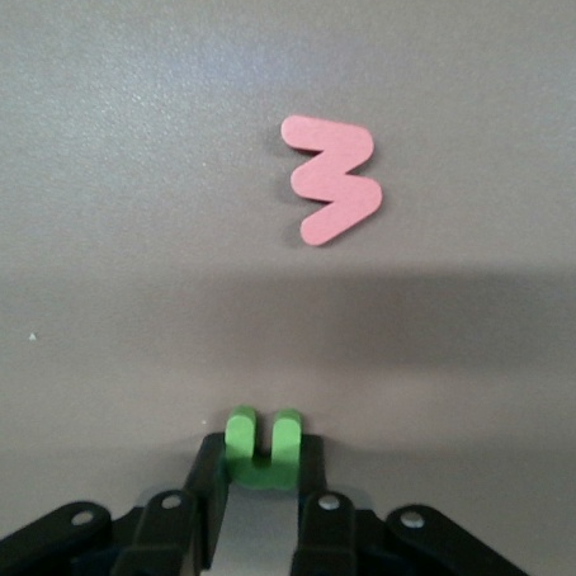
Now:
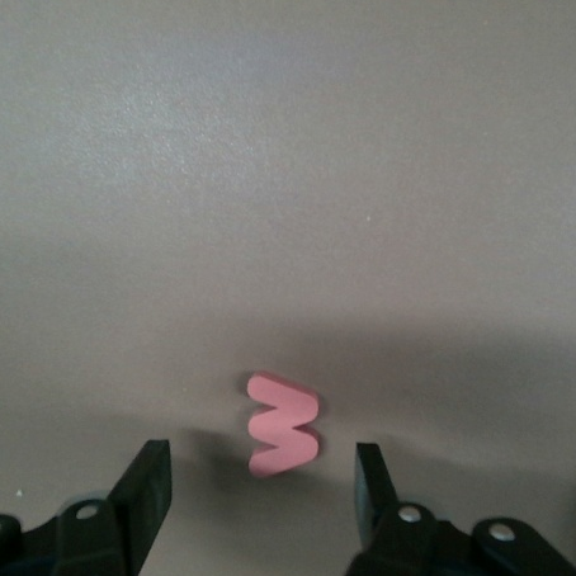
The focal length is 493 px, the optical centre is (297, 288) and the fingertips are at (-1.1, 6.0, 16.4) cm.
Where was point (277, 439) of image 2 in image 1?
[329, 192]
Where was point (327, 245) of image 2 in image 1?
out of view
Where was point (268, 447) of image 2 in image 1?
[319, 204]
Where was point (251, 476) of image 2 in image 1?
[305, 242]
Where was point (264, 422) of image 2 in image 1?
[310, 172]
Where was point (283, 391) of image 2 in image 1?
[326, 128]
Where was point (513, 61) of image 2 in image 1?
out of view
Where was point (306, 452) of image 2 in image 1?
[367, 202]
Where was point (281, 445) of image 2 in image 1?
[335, 199]
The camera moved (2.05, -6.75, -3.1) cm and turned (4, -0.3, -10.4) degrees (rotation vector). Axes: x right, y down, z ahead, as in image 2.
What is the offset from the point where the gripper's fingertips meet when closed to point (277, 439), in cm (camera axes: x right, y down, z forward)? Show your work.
In image 1: (329, 192)
Lens distortion: small
Without the rotation = (329, 192) rotated by (-4, 0.3, 10.4) degrees = (345, 235)
Parallax in y = 235 − 439 = -204 px
Pixels from centre = 235 − 288 = -53 px
Depth = (focal length × move down − pixels from centre × move ahead) / parallax = (493 × (-6.75) − (-53) × (-3.1)) / (-204) = (-3327.75 − 164.3) / (-204) = -3492.05 / (-204) = 17.1 cm
Right of the camera = (x − centre x) × depth / focal length = (277 − 297) × 17.1 / 493 = -0.7 cm
Down from the camera = (y − centre y) × depth / focal length = (439 − 288) × 17.1 / 493 = 5.2 cm
Offset = (right, down, depth) − fingertips = (-0.7, 5.2, 17.1) − (-1.1, 6.0, 16.4) = (0.4, -0.8, 0.7) cm
Between the fingers? maybe
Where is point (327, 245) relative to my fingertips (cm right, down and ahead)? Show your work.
In image 1: out of view, so can't triangulate
Depth ≈ 17.1 cm
Right of the camera = (x − centre x) × depth / focal length = (327 − 297) × 17.1 / 493 = 1.0 cm
Down from the camera = (y − centre y) × depth / focal length = (245 − 288) × 17.1 / 493 = -1.5 cm
Offset = (right, down, depth) − fingertips = (1.0, -1.5, 17.1) − (-1.1, 6.0, 16.4) = (2.1, -7.5, 0.7) cm
Between the fingers? no
